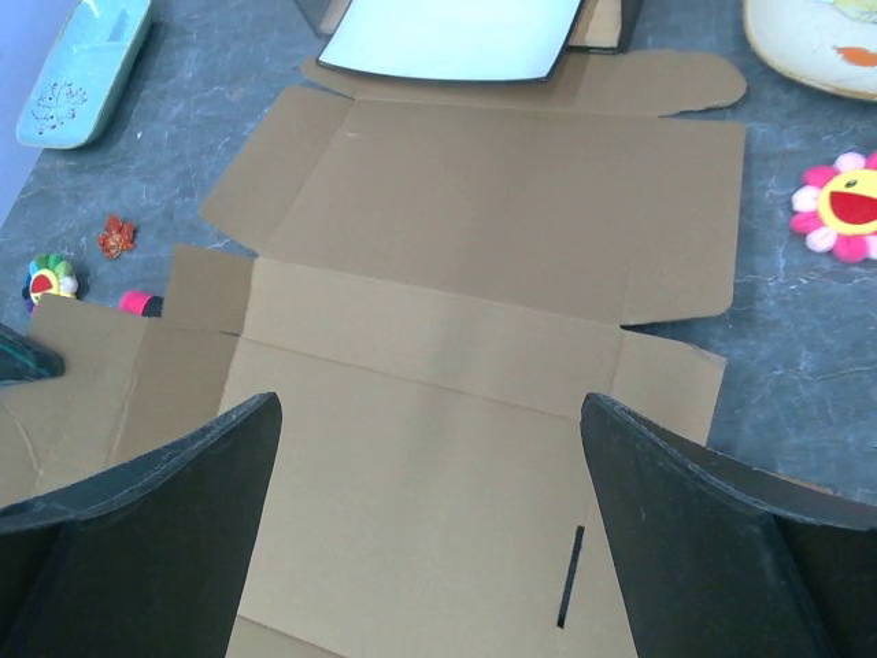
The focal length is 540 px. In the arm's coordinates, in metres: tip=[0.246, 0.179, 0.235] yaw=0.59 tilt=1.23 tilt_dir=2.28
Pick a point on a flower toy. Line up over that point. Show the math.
Flower toy: at (836, 202)
Going straight down, the gripper lands at: (543, 470)
Gap right in the image ≈ 0.193 m
Gap up in the image ≈ 0.151 m
Image right, in the arm's axes = (cos(yaw), sin(yaw)) = (cos(0.59), sin(0.59)) = (0.831, 0.556)
Image up, in the arm's axes = (-sin(yaw), cos(yaw)) = (-0.556, 0.831)
Move = gap right × image right + gap up × image up = 0.193 × (0.831, 0.556) + 0.151 × (-0.556, 0.831) = (0.076, 0.233) m
New position = tip + move = (0.246, 0.179) + (0.076, 0.233) = (0.322, 0.412) m
Distance to move = √(0.076² + 0.233²) = 0.245 m
Lined up already (within 0.02 m)? 0.245 ≥ 0.02, so no
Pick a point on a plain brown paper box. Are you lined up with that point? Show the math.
Plain brown paper box: at (461, 243)
Going straight down, the gripper lands at: (543, 470)
Gap right in the image ≈ -0.049 m
Gap up in the image ≈ 0.173 m
Image right, in the arm's axes = (cos(yaw), sin(yaw)) = (cos(0.59), sin(0.59)) = (0.831, 0.556)
Image up, in the arm's axes = (-sin(yaw), cos(yaw)) = (-0.556, 0.831)
Move = gap right × image right + gap up × image up = -0.049 × (0.831, 0.556) + 0.173 × (-0.556, 0.831) = (-0.137, 0.117) m
New position = tip + move = (0.246, 0.179) + (-0.137, 0.117) = (0.109, 0.296) m
Distance to move = √((-0.137)² + 0.117²) = 0.180 m
Lined up (within 0.02 m)? 0.180 ≥ 0.02, so no
